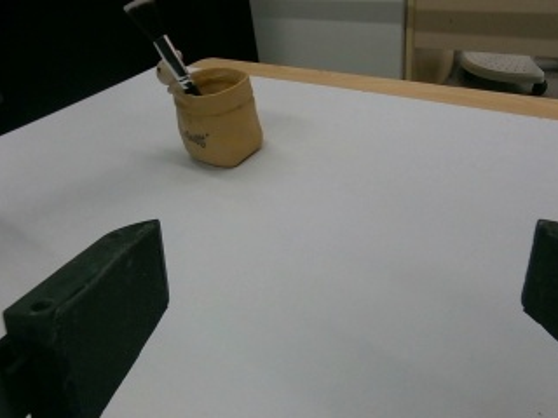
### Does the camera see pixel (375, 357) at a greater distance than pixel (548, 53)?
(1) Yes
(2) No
2

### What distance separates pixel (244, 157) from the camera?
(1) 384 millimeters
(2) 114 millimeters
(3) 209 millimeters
1

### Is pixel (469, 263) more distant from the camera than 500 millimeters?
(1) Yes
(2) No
2

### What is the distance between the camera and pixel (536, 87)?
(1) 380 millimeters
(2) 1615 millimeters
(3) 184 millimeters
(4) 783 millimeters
2

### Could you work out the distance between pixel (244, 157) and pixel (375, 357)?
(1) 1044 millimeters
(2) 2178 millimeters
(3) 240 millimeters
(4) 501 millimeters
3

